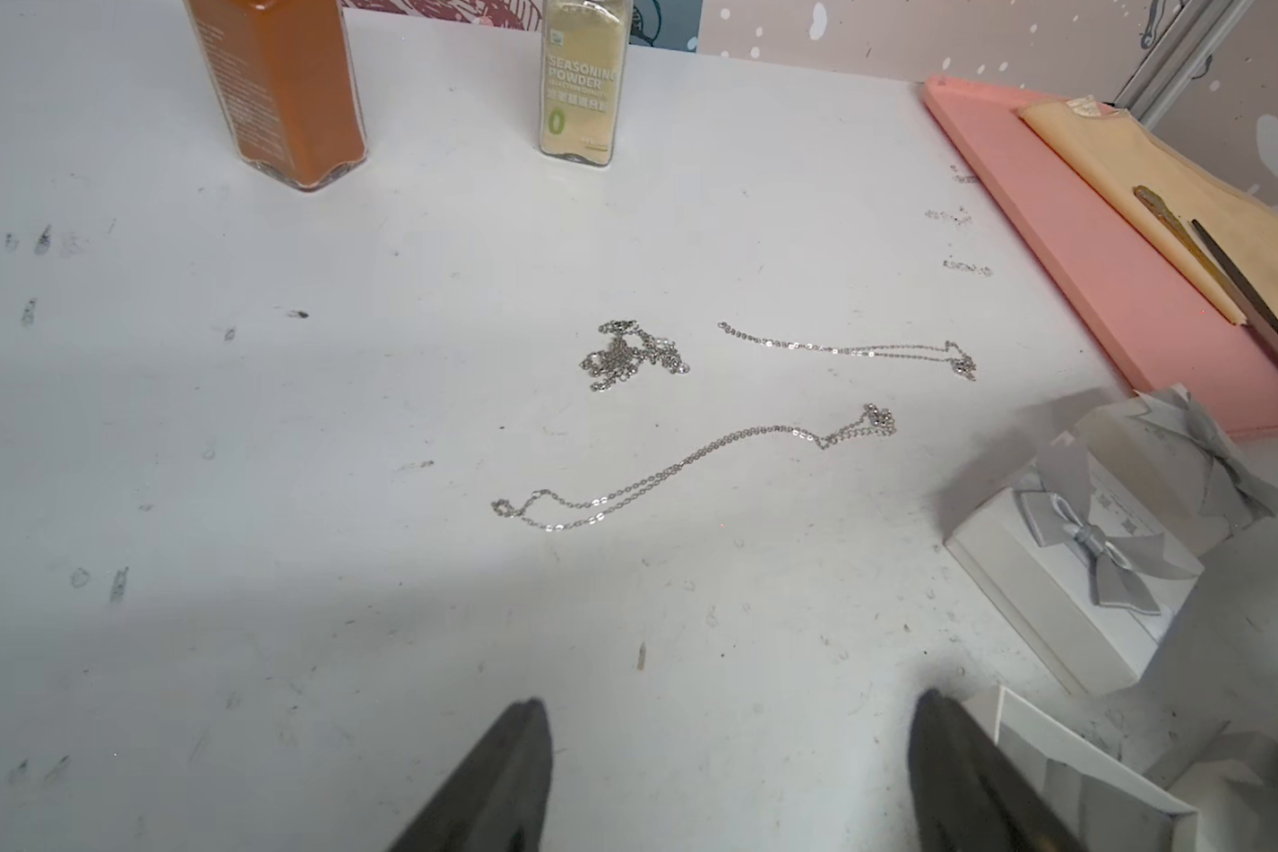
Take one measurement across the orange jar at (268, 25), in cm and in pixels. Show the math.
Physical span ≈ 5.7 cm
Opposite edges: (201, 49), (337, 1)
Span in the image = √((337 − 201)² + (49 − 1)²) = 144 px
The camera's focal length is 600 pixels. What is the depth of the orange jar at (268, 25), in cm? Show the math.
Distance = focal length × physical span ÷ span in the image = 600 × 5.7 ÷ 144 = 23.8 cm
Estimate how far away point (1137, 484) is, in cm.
28.4
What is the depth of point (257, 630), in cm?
18.4
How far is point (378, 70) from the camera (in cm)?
36.5
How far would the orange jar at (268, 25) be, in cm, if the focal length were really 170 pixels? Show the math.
Distance = focal length × physical span ÷ span in the image = 170 × 5.7 ÷ 144 = 6.7 cm
